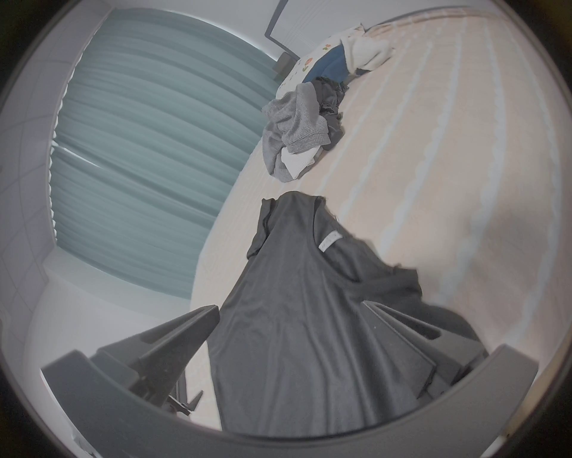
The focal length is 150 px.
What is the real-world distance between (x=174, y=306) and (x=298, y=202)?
276.4 cm

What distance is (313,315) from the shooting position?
0.176 m

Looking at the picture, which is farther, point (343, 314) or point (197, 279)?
point (197, 279)

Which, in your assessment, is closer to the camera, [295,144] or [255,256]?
[295,144]

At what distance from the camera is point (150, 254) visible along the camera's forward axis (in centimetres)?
159.9

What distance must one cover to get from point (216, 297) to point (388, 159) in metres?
0.628

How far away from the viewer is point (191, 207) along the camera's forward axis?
1495 millimetres

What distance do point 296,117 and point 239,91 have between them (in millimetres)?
1356

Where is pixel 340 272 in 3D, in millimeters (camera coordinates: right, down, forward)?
(64, 50, 171)

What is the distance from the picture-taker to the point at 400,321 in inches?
2.33

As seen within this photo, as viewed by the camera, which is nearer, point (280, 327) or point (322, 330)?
point (322, 330)

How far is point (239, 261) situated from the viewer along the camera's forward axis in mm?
452

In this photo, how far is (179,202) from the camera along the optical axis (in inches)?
55.91

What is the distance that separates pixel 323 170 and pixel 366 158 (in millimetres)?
91

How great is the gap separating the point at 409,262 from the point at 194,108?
1684 millimetres

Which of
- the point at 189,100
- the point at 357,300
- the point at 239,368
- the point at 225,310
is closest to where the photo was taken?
the point at 357,300

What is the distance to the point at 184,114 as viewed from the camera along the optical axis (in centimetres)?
101.1

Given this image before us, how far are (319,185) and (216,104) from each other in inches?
57.40

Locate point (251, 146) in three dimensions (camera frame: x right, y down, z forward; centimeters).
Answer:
(-32.9, -80.0, 136.2)

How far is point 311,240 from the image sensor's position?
0.737ft

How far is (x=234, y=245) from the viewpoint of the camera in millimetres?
549

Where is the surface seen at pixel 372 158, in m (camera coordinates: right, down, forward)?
(0.126, -0.101, 0.191)

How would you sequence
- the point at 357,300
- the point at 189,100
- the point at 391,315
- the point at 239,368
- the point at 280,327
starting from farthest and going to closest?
the point at 189,100
the point at 239,368
the point at 280,327
the point at 357,300
the point at 391,315
